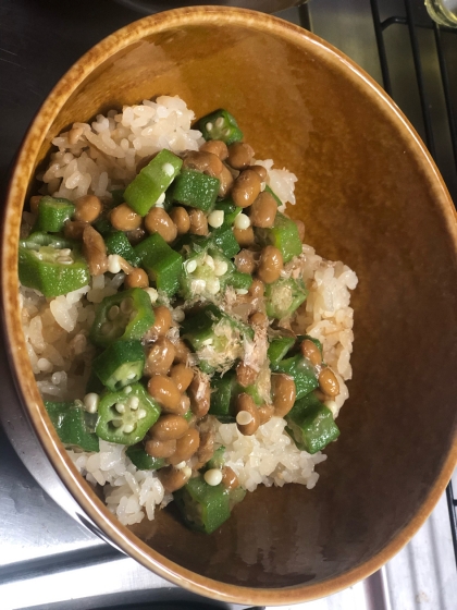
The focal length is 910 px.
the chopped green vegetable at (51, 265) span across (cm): 1.6
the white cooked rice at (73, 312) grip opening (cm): 10.0
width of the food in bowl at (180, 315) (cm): 10.2
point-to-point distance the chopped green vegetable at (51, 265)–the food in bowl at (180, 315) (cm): 4.8
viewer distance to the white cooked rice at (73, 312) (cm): 26.9
